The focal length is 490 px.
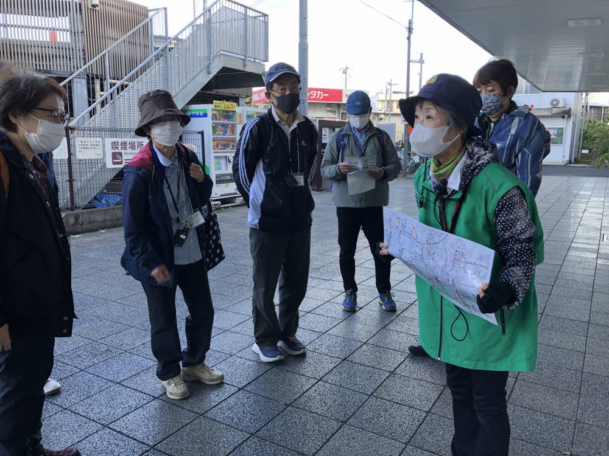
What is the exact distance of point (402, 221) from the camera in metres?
2.15

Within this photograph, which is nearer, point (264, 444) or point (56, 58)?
point (264, 444)

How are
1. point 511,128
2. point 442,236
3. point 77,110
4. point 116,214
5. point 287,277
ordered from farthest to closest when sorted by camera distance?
point 77,110 → point 116,214 → point 287,277 → point 511,128 → point 442,236

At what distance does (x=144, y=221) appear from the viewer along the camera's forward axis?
2.91 meters

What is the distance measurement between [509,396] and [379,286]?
5.88ft

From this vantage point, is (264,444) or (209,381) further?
(209,381)

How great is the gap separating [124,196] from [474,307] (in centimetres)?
206

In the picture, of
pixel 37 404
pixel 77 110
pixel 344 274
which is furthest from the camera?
pixel 77 110

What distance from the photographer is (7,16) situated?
460 inches

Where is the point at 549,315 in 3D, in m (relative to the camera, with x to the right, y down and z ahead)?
(2.31, 0.82, 4.58)

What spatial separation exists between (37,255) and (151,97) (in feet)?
4.39

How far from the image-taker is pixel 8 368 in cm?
202

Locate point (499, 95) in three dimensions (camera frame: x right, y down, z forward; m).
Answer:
(1.25, -0.86, 3.12)

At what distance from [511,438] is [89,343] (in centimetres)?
315

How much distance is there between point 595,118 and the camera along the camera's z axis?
48.0m

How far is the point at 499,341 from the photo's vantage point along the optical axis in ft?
6.29

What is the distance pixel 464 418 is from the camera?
2172 millimetres

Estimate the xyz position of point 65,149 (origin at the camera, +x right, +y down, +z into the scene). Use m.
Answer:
(-4.19, -1.37, 8.51)

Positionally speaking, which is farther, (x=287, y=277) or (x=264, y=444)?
(x=287, y=277)

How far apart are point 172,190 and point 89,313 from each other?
7.39 ft

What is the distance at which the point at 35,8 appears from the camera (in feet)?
40.0

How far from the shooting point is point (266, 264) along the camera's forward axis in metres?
3.56

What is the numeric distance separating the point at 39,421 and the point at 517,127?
321 centimetres
